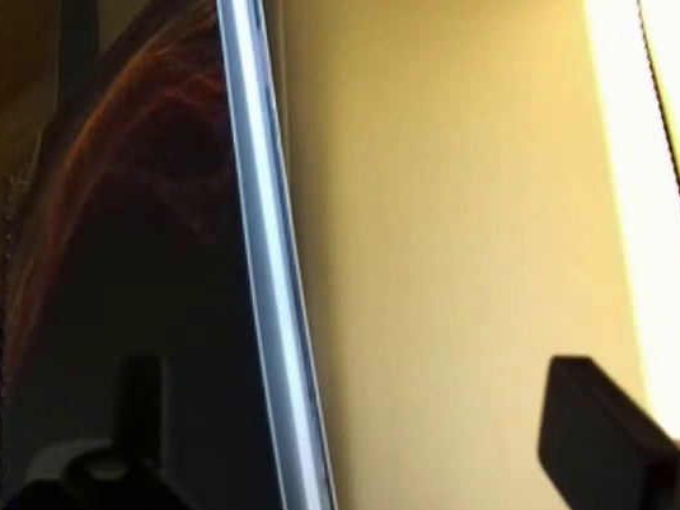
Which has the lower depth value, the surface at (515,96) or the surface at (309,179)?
surface at (309,179)
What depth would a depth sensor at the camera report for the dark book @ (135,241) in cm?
27.8
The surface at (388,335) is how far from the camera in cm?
26.6
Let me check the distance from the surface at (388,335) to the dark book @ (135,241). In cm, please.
8.1
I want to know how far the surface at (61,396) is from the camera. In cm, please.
29.6
